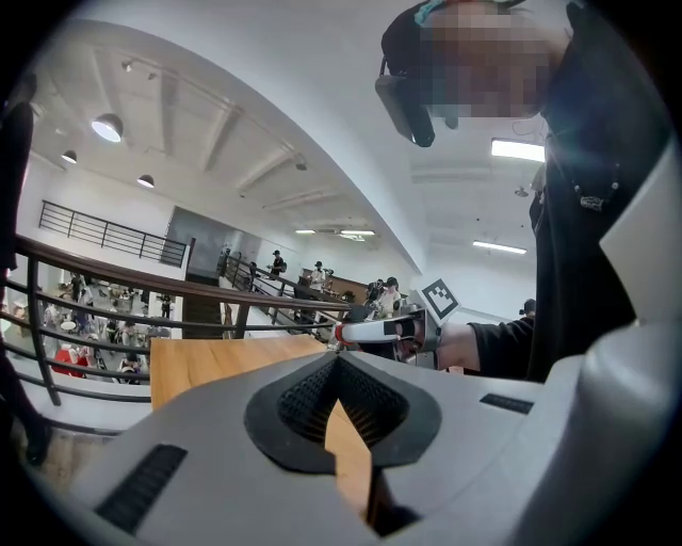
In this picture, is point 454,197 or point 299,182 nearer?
point 454,197

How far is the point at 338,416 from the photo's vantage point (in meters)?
0.487

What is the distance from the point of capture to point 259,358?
627 millimetres

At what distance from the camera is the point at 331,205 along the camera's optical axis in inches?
160.65

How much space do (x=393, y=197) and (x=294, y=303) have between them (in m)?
1.629

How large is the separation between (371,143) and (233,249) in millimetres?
5193

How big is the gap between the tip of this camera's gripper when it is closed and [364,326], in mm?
104

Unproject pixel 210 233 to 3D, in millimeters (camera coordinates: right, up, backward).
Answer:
(-4000, 1299, -4124)

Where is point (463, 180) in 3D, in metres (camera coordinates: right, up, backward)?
(1.808, 1.385, -1.827)

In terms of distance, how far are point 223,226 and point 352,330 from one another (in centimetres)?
582.4

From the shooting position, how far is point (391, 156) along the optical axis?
1.605 m

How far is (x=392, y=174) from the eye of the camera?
168.6 centimetres

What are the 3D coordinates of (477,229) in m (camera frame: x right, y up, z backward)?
(2.903, 0.950, -2.717)

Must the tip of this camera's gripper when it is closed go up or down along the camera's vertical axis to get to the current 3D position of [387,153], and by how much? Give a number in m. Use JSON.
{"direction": "up", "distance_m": 1.430}

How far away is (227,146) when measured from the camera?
101.09 inches

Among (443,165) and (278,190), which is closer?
(443,165)

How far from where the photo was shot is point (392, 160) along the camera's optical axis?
1.638 meters

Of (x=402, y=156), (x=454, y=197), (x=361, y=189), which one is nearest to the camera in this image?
(x=361, y=189)

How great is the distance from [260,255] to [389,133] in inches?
185.35

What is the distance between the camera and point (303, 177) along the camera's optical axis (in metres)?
3.268

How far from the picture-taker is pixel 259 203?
484.6 centimetres

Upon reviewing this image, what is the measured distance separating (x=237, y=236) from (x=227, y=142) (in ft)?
9.759

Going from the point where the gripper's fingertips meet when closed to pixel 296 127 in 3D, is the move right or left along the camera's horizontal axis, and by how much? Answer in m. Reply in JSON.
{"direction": "left", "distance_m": 0.257}

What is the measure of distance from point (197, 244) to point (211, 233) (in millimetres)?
558

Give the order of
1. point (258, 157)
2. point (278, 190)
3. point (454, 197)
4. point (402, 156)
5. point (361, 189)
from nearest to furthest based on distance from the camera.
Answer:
point (361, 189)
point (402, 156)
point (454, 197)
point (258, 157)
point (278, 190)

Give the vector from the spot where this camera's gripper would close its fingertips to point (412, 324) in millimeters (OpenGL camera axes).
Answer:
(98, -19, -108)
